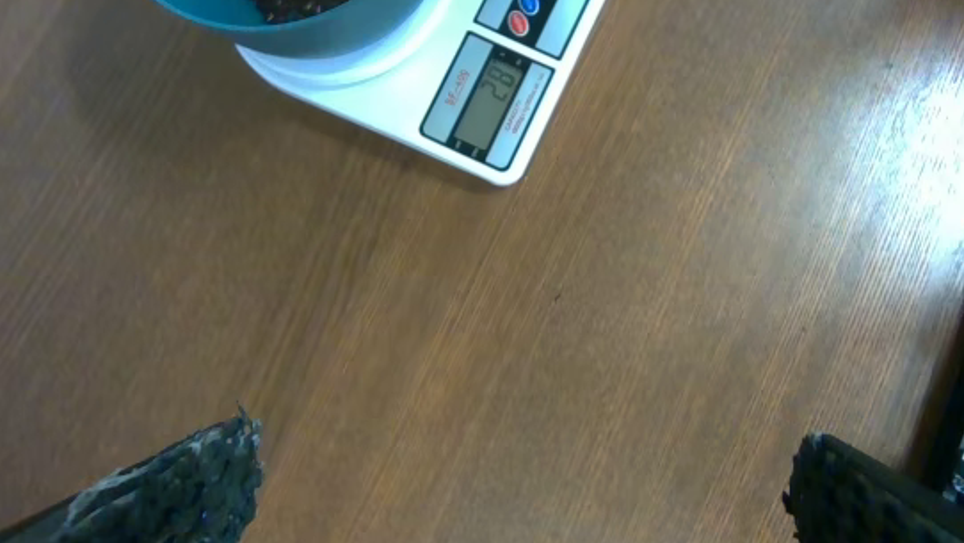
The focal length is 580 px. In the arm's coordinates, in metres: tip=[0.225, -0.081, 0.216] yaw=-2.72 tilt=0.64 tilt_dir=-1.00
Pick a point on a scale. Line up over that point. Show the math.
Scale: pixel (452, 86)
Going straight down, the gripper lands at: (576, 388)
Gap right in the picture: about -0.070 m
Gap up in the picture: about 0.169 m
Picture right, in the arm's axes = (cos(yaw), sin(yaw)) = (cos(-2.72), sin(-2.72)) = (-0.912, -0.409)
Picture up, in the arm's axes = (-sin(yaw), cos(yaw)) = (0.409, -0.912)
Move = gap right * picture right + gap up * picture up = -0.070 * (-0.912, -0.409) + 0.169 * (0.409, -0.912) = (0.133, -0.125) m
Goal = tip + move = (0.225, -0.081) + (0.133, -0.125) = (0.358, -0.206) m
Length of the move = sqrt(0.133^2 + (-0.125)^2) = 0.183 m
Lined up already (within 0.02 m)? 0.183 >= 0.02, so no
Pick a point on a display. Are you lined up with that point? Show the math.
Display: pixel (488, 105)
Going straight down, the gripper lands at: (576, 388)
Gap right in the picture: about -0.050 m
Gap up in the picture: about 0.158 m
Picture right, in the arm's axes = (cos(yaw), sin(yaw)) = (cos(-2.72), sin(-2.72)) = (-0.912, -0.409)
Picture up, in the arm's axes = (-sin(yaw), cos(yaw)) = (0.409, -0.912)
Move = gap right * picture right + gap up * picture up = -0.050 * (-0.912, -0.409) + 0.158 * (0.409, -0.912) = (0.110, -0.124) m
Goal = tip + move = (0.225, -0.081) + (0.110, -0.124) = (0.335, -0.205) m
Length of the move = sqrt(0.110^2 + (-0.124)^2) = 0.166 m
Lined up (within 0.02 m)? 0.166 >= 0.02, so no
